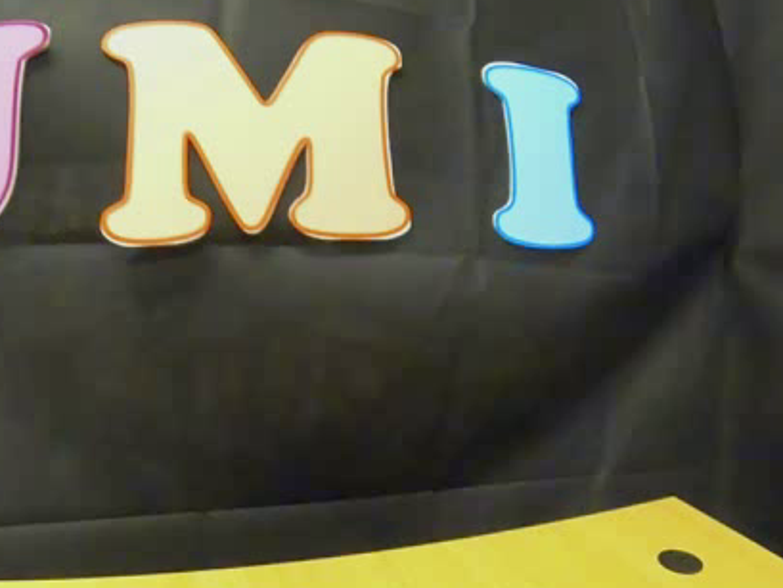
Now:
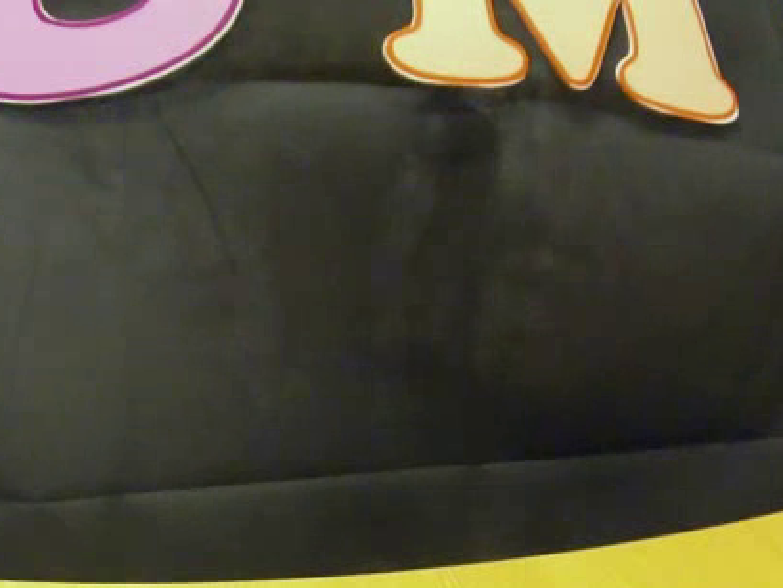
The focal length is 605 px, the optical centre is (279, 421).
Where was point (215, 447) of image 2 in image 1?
[7, 495]
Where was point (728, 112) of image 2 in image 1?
[398, 227]
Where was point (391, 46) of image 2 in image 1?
[106, 220]
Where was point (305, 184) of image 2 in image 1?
[53, 319]
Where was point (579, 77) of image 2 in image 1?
[253, 223]
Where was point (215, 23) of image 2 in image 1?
out of view
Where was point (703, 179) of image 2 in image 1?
[368, 288]
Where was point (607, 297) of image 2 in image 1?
[281, 385]
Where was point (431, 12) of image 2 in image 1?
[138, 186]
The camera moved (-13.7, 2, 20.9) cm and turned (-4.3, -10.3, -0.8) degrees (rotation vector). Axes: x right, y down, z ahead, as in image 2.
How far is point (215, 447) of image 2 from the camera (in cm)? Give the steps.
In image 1: (7, 495)
Lens distortion: too large to triangulate
Estimated depth ≈ 45.5 cm
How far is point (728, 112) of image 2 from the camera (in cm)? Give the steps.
In image 1: (398, 227)
Lens distortion: too large to triangulate
Estimated depth ≈ 34.3 cm
